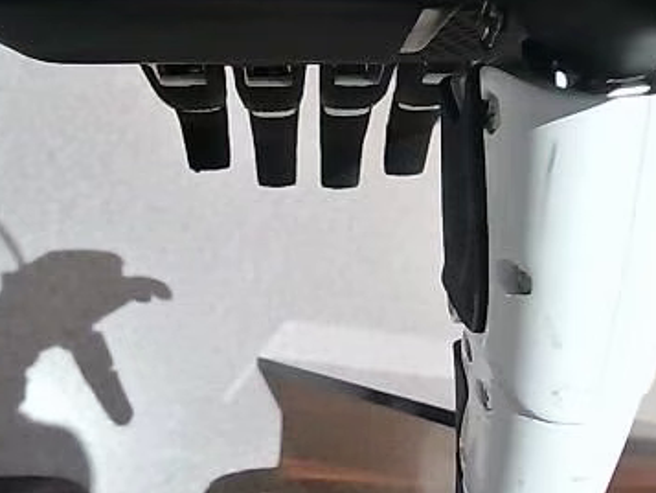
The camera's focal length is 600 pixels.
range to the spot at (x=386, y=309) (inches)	28.7
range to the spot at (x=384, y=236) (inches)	29.7
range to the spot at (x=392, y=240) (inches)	29.9
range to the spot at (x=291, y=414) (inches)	25.0
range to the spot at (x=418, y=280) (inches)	30.0
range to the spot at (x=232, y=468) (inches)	23.3
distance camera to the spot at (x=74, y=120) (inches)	23.2
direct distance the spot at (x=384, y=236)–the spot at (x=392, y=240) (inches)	0.5
